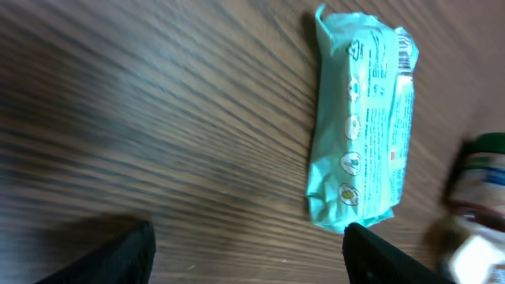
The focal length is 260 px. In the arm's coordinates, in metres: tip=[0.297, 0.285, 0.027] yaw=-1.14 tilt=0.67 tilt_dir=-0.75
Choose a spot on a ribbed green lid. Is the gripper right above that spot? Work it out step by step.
Ribbed green lid: at (490, 142)
Going straight down, the gripper lands at: (209, 204)
Gap right in the picture ~ 0.309 m
Gap up in the picture ~ 0.001 m
Picture right, in the arm's axes = (cos(yaw), sin(yaw)) = (cos(-1.14), sin(-1.14)) = (0.418, -0.909)
Picture up, in the arm's axes = (-sin(yaw), cos(yaw)) = (0.909, 0.418)
Move = gap right * picture right + gap up * picture up = 0.309 * (0.418, -0.909) + 0.001 * (0.909, 0.418) = (0.130, -0.280) m
Target = tip + move = (0.297, 0.285) + (0.130, -0.280) = (0.427, 0.005) m
Distance to move = sqrt(0.130**2 + (-0.280)**2) = 0.309 m
Lined up (within 0.02 m)? 0.309 >= 0.02, so no
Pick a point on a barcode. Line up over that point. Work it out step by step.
Barcode: at (404, 40)
Going straight down, the gripper lands at: (209, 204)
Gap right in the picture ~ 0.105 m
Gap up in the picture ~ 0.080 m
Picture right, in the arm's axes = (cos(yaw), sin(yaw)) = (cos(-1.14), sin(-1.14)) = (0.418, -0.909)
Picture up, in the arm's axes = (-sin(yaw), cos(yaw)) = (0.909, 0.418)
Move = gap right * picture right + gap up * picture up = 0.105 * (0.418, -0.909) + 0.080 * (0.909, 0.418) = (0.117, -0.062) m
Target = tip + move = (0.297, 0.285) + (0.117, -0.062) = (0.414, 0.223) m
Distance to move = sqrt(0.117**2 + (-0.062)**2) = 0.132 m
Already lined up (within 0.02 m)? 0.132 >= 0.02, so no
